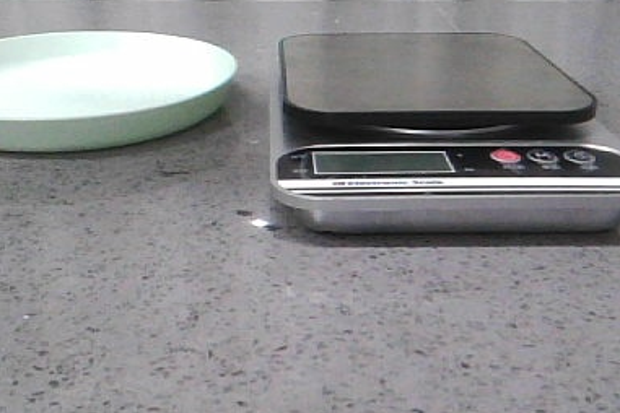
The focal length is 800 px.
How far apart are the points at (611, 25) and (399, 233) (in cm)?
64.1
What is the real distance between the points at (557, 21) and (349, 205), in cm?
57.1
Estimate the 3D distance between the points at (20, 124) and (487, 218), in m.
0.21
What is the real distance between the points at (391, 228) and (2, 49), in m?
0.33
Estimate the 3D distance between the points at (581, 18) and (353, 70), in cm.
22.9
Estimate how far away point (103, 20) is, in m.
0.84
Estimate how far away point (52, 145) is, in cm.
37.3
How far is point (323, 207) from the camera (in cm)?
28.6
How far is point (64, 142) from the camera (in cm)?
37.3
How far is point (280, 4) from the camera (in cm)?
77.0
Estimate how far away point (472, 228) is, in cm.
29.8
